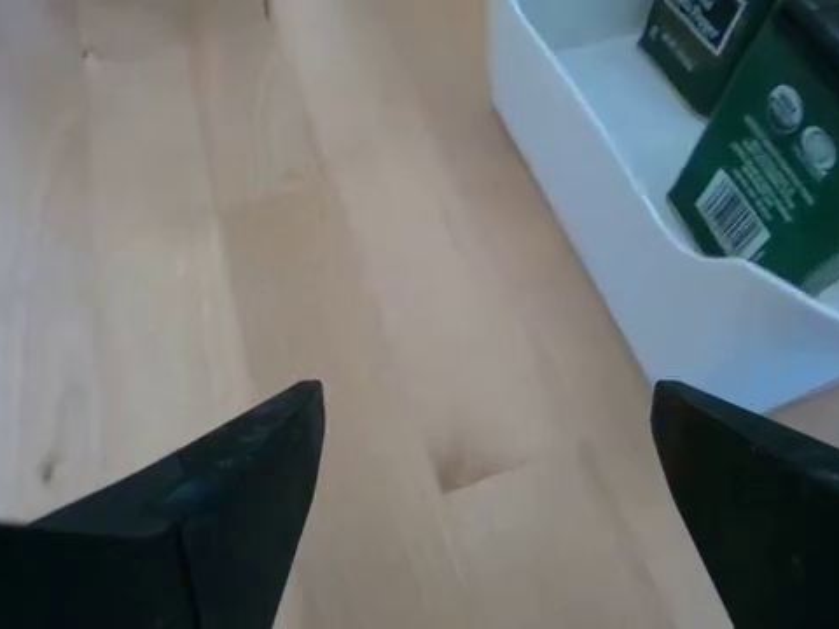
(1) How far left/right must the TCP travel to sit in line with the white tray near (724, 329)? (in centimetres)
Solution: My estimate is 5.8 cm right.
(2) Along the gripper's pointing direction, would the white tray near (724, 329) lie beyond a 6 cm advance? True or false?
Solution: False.
